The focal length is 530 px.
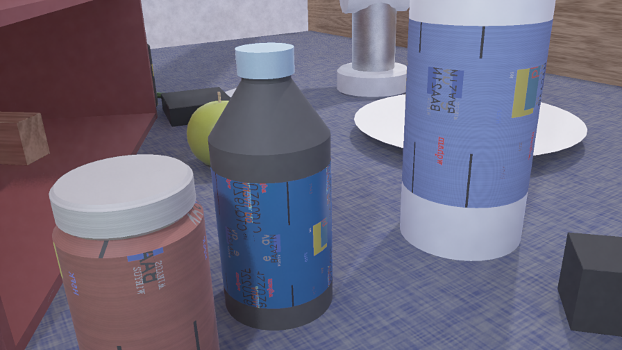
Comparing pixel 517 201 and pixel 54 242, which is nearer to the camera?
pixel 54 242

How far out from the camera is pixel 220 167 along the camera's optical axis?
0.890 ft

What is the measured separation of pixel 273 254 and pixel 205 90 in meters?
0.50

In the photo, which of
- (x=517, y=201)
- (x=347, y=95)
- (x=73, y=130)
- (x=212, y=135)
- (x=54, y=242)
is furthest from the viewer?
(x=347, y=95)

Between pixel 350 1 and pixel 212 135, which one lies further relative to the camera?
pixel 350 1

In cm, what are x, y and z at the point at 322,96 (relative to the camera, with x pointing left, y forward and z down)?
(-1.7, 78.3, -11.7)

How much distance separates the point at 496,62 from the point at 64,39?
53.9 centimetres

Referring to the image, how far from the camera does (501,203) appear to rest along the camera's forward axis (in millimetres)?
345

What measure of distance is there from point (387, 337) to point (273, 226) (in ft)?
0.29

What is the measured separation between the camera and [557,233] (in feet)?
1.28

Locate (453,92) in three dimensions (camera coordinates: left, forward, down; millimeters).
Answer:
(-86, 321, -50)

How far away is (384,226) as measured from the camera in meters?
0.41

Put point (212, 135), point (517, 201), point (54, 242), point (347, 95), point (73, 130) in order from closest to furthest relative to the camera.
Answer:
point (54, 242)
point (212, 135)
point (517, 201)
point (73, 130)
point (347, 95)

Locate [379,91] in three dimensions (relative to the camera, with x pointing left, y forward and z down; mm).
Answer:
(-97, 753, -119)

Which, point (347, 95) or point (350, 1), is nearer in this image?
point (350, 1)

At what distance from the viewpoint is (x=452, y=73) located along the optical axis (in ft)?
1.04

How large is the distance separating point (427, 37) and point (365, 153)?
0.793 ft

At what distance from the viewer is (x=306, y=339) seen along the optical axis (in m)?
0.29

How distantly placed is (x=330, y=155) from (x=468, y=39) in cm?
10.7

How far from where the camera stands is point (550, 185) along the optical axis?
470 millimetres

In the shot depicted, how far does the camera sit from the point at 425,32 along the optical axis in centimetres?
32.2

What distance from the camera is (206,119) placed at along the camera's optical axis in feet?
1.62
